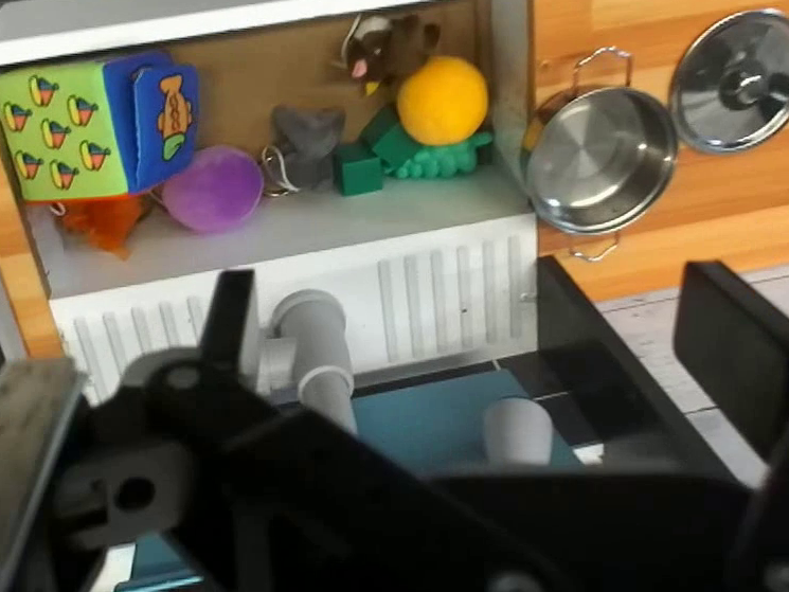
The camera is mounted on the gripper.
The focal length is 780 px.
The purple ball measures 2.7 inches across.
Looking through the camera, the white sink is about 21.0 inches away.
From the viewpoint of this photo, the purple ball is 20.9 inches away.
